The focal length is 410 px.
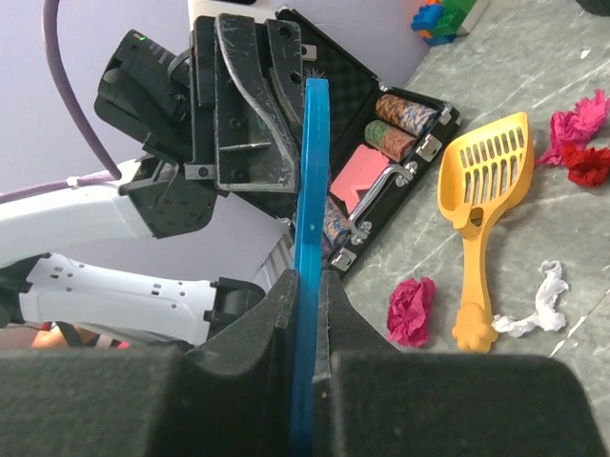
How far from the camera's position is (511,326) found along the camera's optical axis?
1.046 ft

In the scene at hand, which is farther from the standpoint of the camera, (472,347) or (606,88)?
(606,88)

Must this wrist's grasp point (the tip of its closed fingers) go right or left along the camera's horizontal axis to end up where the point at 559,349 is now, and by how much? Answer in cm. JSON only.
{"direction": "right", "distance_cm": 18.6}

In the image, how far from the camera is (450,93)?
0.579 metres

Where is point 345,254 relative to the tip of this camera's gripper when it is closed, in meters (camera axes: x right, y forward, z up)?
(0.052, 0.399, -0.017)

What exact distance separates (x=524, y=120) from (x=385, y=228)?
0.724 feet

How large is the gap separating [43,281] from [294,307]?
43.1cm

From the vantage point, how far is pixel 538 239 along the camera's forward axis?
351mm

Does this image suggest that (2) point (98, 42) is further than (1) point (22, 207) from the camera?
Yes

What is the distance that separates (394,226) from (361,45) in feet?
1.169

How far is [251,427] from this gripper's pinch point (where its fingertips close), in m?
0.094

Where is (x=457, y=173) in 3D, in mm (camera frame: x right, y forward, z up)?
(173, 461, 62)

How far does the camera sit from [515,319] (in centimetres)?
33.1

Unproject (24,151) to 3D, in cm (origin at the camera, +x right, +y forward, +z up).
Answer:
(-42.0, 63.8, 11.5)

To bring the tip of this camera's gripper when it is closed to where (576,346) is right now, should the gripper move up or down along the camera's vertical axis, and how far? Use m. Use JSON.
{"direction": "down", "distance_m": 0.067}

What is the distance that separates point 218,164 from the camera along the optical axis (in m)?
0.243

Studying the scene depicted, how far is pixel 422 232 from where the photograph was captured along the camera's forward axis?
48.7 centimetres

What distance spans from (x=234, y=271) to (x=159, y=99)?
22.03 inches

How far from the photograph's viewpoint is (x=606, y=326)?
0.904 ft

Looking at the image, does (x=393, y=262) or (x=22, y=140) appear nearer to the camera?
(x=393, y=262)

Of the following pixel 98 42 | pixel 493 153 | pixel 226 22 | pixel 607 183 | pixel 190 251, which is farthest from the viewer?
pixel 190 251

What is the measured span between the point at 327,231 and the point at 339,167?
161mm

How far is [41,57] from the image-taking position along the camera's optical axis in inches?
23.73

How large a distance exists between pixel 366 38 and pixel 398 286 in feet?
1.558

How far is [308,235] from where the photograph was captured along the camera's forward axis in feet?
0.457

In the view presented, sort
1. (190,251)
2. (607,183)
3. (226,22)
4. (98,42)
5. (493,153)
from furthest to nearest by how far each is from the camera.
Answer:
(190,251), (98,42), (493,153), (607,183), (226,22)

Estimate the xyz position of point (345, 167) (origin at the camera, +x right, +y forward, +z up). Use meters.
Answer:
(0.069, 0.694, 0.103)
